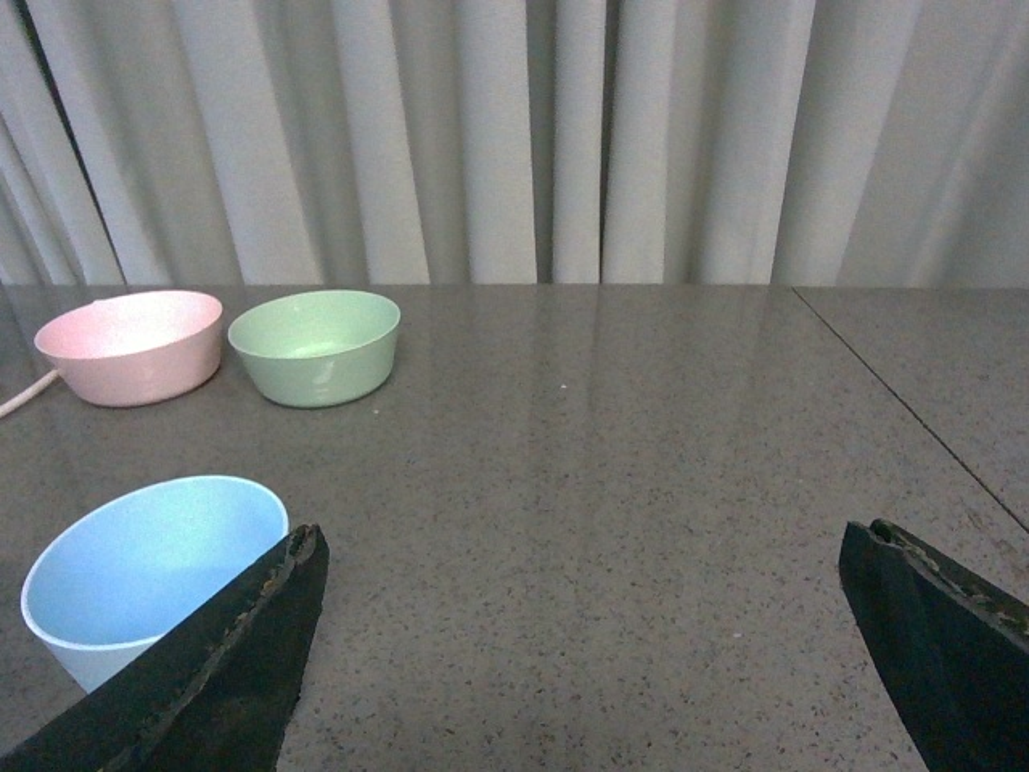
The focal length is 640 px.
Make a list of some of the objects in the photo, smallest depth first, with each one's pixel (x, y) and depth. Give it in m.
light blue bowl: [108, 587]; 0.230 m
pink bowl: [140, 335]; 0.499 m
green bowl: [333, 346]; 0.512 m

